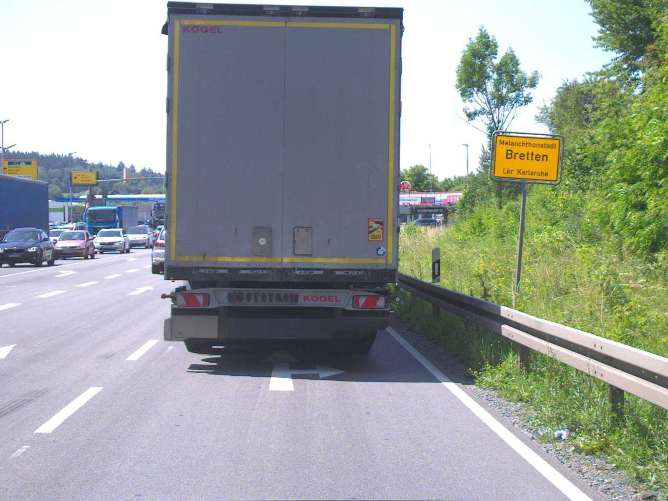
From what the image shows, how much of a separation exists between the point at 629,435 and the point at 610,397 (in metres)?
0.61

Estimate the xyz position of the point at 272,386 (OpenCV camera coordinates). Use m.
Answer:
(-0.64, 1.40, 14.75)

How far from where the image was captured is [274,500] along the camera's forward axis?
827 cm

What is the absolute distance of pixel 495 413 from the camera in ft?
41.0

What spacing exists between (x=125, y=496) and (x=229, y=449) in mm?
1994

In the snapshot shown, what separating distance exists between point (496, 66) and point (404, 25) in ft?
151

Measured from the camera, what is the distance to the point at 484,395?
14259mm

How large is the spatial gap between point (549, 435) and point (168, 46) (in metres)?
6.40

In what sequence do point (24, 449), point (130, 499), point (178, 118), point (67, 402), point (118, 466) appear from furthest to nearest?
point (178, 118) → point (67, 402) → point (24, 449) → point (118, 466) → point (130, 499)

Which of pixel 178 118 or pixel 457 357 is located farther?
pixel 457 357

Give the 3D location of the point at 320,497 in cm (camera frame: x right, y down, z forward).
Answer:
(-8, 144, 839)

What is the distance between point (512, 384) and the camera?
14.4 meters

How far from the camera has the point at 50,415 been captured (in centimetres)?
1190

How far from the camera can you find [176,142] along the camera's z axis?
15.0 meters

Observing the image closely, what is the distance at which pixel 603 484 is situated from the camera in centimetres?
910

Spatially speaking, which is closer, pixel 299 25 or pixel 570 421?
pixel 570 421

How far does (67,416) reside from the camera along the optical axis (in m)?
11.7

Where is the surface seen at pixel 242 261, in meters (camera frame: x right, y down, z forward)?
(-0.97, 0.11, 15.20)

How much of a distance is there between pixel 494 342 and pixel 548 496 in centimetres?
712

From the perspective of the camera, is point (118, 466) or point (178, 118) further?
point (178, 118)

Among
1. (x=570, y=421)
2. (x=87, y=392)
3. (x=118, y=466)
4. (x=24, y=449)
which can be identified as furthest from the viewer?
(x=87, y=392)

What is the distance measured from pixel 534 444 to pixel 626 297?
32.5ft

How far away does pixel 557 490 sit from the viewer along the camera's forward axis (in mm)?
8692
